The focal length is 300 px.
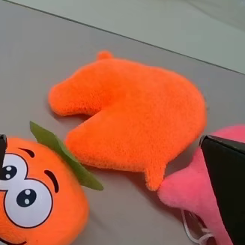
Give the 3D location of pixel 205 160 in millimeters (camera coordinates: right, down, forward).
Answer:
(29, 13, 108)

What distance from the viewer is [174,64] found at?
31.6cm

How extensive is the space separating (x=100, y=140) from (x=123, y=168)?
0.025 meters

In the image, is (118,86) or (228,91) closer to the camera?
(118,86)

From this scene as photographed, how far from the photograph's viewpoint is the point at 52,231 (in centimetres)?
13.1

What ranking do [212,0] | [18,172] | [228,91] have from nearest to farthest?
1. [18,172]
2. [228,91]
3. [212,0]

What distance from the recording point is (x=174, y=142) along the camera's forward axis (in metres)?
0.200

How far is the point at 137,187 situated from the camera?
0.673 ft

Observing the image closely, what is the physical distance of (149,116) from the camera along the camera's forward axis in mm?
198

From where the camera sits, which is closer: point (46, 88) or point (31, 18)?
point (46, 88)

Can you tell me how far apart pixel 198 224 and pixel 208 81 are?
0.165 meters

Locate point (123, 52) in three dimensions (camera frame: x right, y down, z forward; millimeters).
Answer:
(0, -70, 297)

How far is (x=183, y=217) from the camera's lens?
0.663ft

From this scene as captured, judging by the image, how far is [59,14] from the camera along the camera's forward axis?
295 mm

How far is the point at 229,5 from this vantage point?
0.436 m

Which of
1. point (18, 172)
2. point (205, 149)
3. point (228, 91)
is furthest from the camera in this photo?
point (228, 91)

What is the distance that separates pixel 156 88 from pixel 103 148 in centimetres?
5.6

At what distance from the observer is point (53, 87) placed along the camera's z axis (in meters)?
0.219

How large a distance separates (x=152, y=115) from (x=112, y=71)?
0.043 meters

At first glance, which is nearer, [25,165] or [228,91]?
[25,165]

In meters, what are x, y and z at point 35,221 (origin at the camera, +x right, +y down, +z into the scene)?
(-0.039, 0.045, 0.128)

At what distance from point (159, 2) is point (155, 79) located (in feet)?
0.706

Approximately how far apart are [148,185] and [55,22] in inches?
7.36
